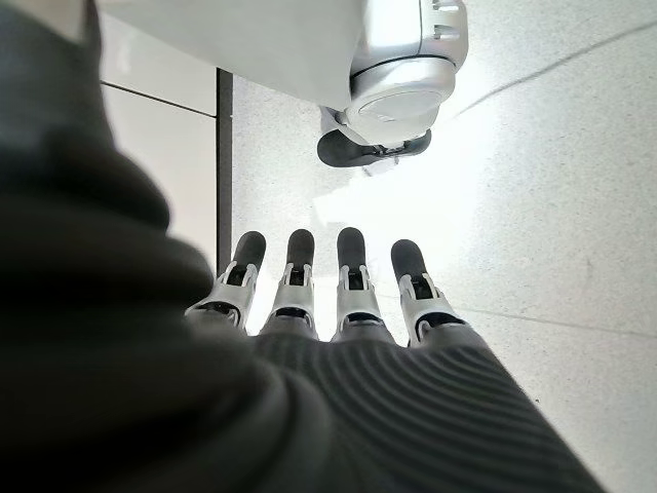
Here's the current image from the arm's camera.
[request] Depth reading at the surface at (583, 249), in mm? Answer in JSON.
[reply] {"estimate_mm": 491}
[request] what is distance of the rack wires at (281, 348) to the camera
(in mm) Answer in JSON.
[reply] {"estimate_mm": null}
[request] Find the light speckled floor. Give the pixel, then the depth in mm. Answer in JSON.
[reply] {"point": [554, 205], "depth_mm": 491}
